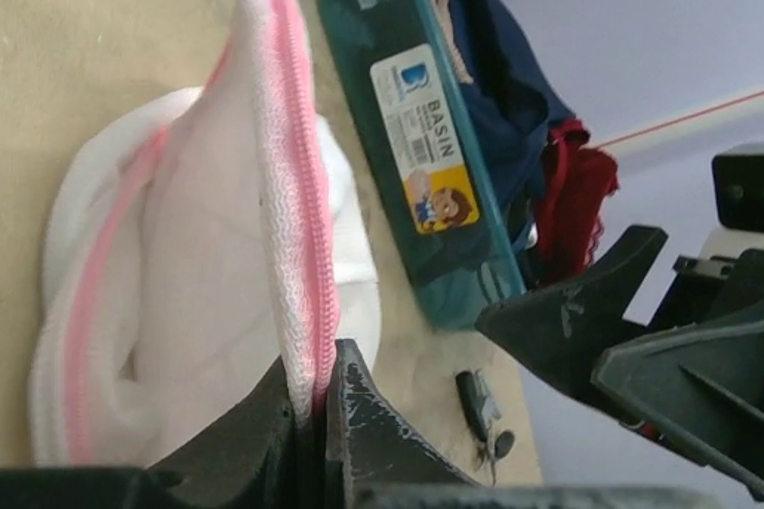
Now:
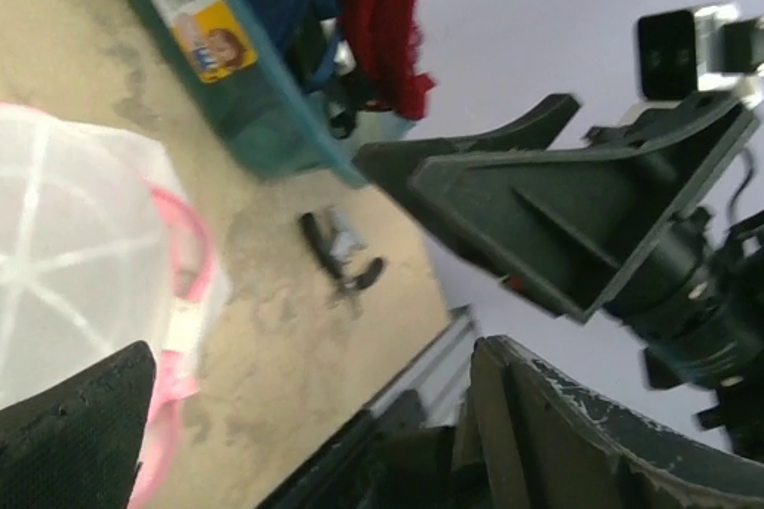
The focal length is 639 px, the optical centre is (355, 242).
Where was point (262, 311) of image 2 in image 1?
hidden
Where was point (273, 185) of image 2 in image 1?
[440, 338]
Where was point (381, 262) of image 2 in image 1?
[510, 436]
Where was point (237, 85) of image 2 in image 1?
[445, 239]
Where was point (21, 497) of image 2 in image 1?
on the gripper
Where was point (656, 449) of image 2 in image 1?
on the gripper
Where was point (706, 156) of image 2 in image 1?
moved
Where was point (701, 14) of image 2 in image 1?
moved
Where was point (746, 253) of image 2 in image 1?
moved
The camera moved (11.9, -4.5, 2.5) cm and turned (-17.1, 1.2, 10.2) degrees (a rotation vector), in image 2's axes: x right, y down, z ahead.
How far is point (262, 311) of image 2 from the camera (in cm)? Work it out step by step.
Same point in image 1: hidden, so can't triangulate
Depth by eye: about 43.2 cm
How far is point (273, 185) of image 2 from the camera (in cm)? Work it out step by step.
Same point in image 1: (440, 338)
Lens distortion: small
Without the rotation = (440, 338) rotated by (17.1, -1.2, -10.2) degrees = (425, 131)
Shift in x = 425 - 273 = 152 px
Pixels from centre = 425 - 355 = 70 px
Depth = (focal length * move right - pixels from centre * move ahead) / shift = (639 * 11.9 - 70 * 2.5) / 152 = (7604.1 - 175) / 152 = 7429.1 / 152 = 48.9 cm
